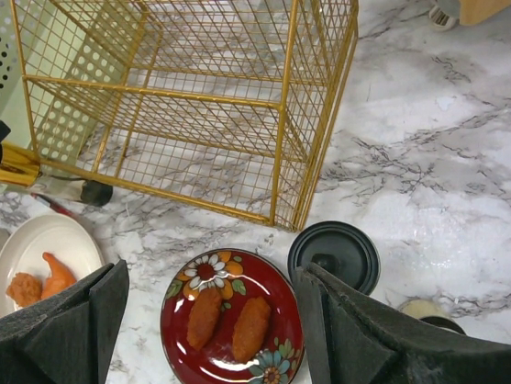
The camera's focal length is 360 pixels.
Toward the red flowered plate @ [227, 383]: must the white plate @ [51, 233] shift left or right in the frame?
right
What horizontal direction, left or right, takes the black lid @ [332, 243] to the white plate @ [51, 233] in this picture?
left
To get to the white plate @ [51, 233], does the red flowered plate @ [227, 383] need to travel up or down in the frame?
up
